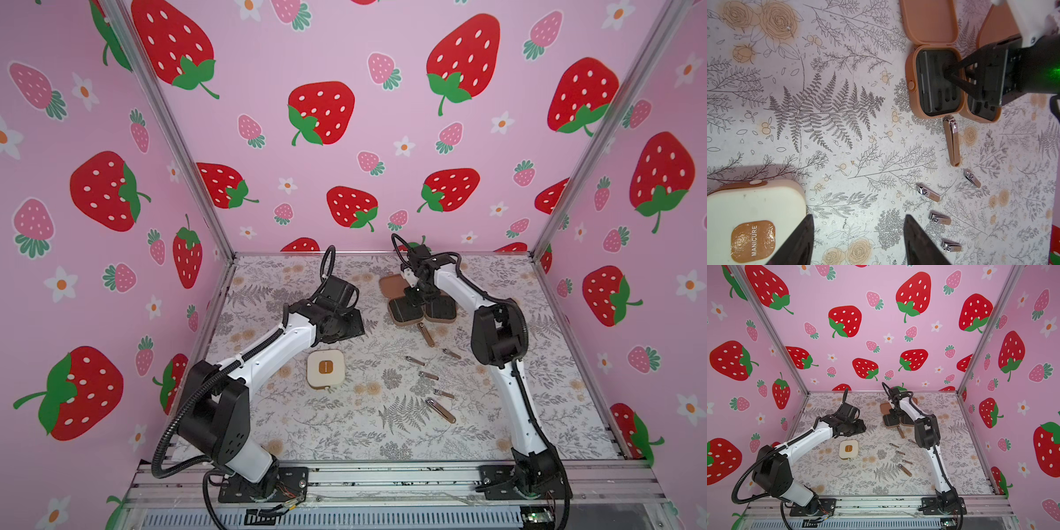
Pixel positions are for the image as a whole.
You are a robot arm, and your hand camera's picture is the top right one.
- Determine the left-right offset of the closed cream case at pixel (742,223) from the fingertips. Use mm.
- Roughly 119 mm left for the closed cream case at pixel (742,223).
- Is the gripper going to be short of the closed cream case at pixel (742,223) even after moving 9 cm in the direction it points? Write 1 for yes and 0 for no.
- 0
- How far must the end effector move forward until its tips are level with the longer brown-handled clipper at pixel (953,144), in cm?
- Approx. 16.8 cm.
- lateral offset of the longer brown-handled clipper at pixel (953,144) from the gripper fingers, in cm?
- Approximately 16.3 cm right.
